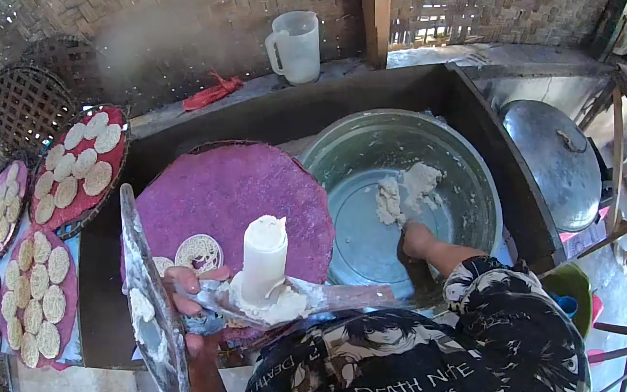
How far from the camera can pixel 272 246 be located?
20.2 centimetres

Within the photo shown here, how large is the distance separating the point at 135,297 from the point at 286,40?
616 mm

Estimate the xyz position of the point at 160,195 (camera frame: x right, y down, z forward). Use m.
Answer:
(-0.295, -0.001, 0.513)

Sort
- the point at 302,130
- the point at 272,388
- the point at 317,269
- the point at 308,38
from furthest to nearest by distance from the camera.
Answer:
the point at 302,130
the point at 308,38
the point at 317,269
the point at 272,388

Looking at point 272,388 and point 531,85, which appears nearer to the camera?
point 272,388

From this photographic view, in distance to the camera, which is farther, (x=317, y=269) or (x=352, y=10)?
(x=352, y=10)

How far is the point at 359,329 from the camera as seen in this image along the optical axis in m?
0.32

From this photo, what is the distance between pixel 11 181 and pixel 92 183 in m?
0.46

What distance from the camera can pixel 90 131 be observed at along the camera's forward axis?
560mm

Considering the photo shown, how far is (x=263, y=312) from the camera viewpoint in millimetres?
241

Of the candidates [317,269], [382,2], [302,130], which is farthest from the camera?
[302,130]

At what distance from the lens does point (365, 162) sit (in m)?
0.71

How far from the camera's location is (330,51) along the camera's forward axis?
2.533 feet

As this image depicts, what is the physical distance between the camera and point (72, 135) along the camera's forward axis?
0.57 meters

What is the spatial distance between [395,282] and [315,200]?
29.1 centimetres

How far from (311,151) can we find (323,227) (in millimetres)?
191

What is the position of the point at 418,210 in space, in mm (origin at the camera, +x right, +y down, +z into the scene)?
(255, 36, 678)

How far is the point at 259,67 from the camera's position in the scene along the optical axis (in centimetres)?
77.0

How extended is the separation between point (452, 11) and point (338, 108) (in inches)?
19.67

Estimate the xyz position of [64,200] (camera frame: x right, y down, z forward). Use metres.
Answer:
(-0.558, 0.012, 0.486)

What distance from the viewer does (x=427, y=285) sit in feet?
1.86

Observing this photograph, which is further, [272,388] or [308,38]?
[308,38]

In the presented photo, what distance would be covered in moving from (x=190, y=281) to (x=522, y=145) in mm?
825
